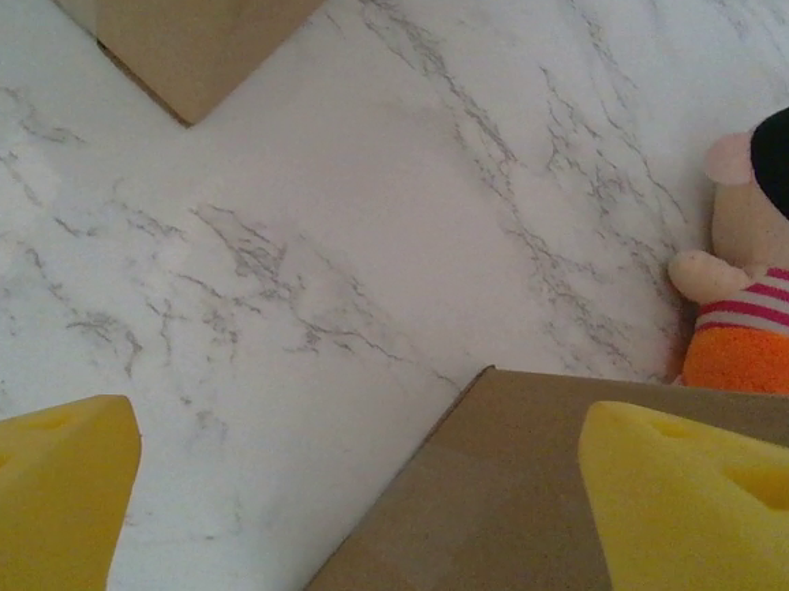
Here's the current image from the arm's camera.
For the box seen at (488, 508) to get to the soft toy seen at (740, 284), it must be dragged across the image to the right.
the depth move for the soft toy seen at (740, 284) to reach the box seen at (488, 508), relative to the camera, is closer
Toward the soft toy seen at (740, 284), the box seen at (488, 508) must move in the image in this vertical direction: up.
